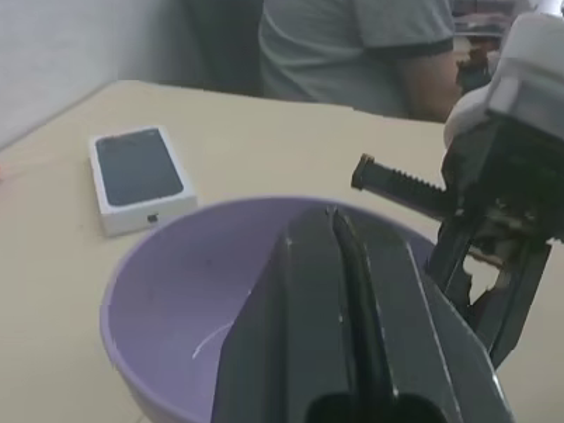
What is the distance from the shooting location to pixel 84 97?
2.534ft

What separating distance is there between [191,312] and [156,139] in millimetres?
442

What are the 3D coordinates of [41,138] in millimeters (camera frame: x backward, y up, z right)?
(-701, 93, -304)

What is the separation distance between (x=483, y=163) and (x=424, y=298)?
0.414ft

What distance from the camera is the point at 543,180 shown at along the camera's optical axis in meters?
0.177

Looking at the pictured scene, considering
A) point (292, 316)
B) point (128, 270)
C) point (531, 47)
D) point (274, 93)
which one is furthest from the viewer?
point (274, 93)

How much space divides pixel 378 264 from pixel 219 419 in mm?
27

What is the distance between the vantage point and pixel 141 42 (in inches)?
33.19

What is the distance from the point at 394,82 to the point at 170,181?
495 mm

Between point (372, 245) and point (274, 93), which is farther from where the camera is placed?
point (274, 93)

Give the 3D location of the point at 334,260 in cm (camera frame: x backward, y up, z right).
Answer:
(-7.3, -0.6, 0.7)

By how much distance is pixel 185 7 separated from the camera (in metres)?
0.888

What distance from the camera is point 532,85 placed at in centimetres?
15.7

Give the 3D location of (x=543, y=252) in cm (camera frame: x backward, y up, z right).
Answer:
(-19.4, -1.4, 9.3)

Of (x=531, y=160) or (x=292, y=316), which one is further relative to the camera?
(x=531, y=160)

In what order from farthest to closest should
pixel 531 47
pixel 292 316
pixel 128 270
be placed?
pixel 128 270 → pixel 531 47 → pixel 292 316

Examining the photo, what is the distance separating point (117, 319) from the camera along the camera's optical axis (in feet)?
0.656

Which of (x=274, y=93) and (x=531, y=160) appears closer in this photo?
(x=531, y=160)

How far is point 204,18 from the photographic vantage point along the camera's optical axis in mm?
906

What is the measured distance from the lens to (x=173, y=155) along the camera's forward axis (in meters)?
0.608

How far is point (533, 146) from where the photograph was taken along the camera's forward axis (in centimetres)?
17.1

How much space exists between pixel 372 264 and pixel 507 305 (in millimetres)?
142

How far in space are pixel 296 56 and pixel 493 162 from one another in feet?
2.525
